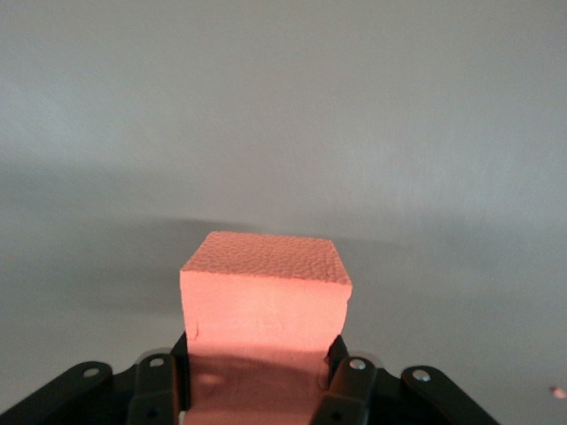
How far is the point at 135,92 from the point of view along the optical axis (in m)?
0.241

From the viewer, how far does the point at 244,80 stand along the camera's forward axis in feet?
0.807

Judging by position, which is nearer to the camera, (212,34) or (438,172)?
(212,34)

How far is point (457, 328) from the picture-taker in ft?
0.921

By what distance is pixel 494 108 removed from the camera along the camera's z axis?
0.263 m

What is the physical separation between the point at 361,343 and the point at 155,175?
0.205 metres

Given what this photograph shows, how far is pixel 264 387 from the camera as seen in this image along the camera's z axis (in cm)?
14.0

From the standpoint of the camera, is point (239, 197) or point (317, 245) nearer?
point (317, 245)

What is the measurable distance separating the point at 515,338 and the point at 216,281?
0.925 ft

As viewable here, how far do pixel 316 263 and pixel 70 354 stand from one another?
0.224 metres

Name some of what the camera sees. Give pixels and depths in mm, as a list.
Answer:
- orange block (262, 305): 132 mm

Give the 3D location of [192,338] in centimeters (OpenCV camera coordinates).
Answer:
(-3.6, 4.7, 13.0)

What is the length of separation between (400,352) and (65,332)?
26.2 centimetres

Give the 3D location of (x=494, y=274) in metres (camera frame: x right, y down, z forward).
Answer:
(0.170, 0.048, 0.278)

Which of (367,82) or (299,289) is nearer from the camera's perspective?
(299,289)

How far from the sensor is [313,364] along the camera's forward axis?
13.8 cm

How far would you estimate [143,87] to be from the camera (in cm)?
24.1

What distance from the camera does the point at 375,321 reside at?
274mm
